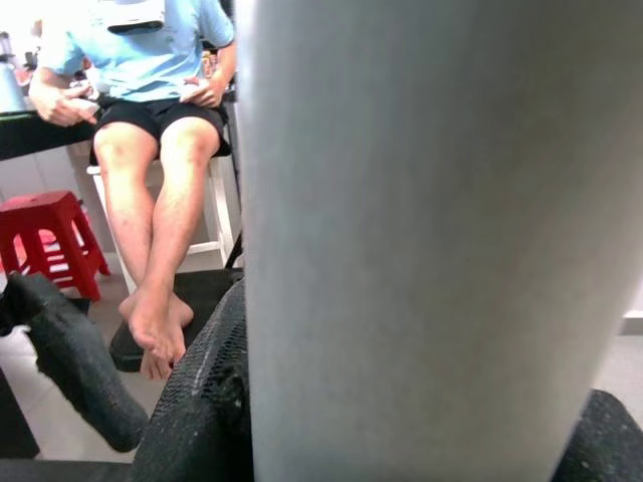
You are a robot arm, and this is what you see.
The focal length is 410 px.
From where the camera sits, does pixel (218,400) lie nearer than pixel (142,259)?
Yes
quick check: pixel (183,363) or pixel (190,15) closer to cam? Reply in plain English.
From the camera's viewpoint, the closer of pixel (183,363) and pixel (190,15) is pixel (183,363).
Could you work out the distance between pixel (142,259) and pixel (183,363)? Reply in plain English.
Measured point to point, pixel (142,259) and pixel (183,363) are 103.4 cm apart.
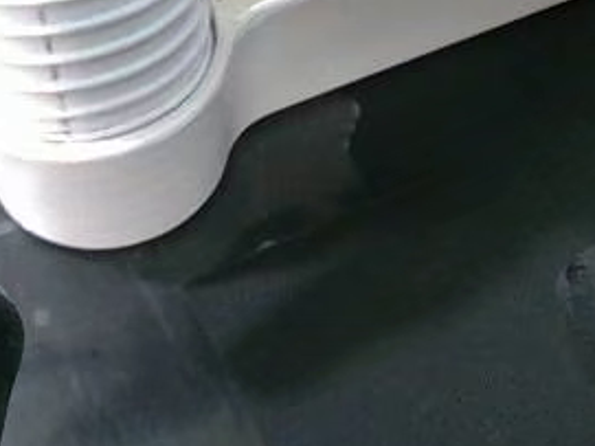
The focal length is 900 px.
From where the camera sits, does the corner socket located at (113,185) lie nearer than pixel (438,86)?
Yes
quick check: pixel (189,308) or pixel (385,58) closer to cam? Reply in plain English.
From the camera's viewpoint, the closer of pixel (189,308) and pixel (385,58) is pixel (189,308).
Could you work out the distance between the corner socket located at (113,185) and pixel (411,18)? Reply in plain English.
Measured point to point, the corner socket located at (113,185) and pixel (411,18) are 9.1 cm apart.
